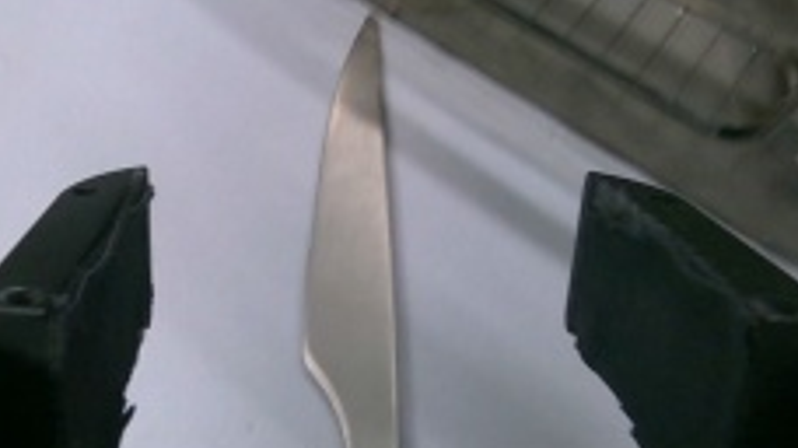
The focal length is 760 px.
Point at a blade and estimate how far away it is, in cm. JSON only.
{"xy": [351, 253], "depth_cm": 18.2}
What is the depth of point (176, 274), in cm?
18.5
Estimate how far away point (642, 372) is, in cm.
8.5
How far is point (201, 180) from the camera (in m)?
0.194
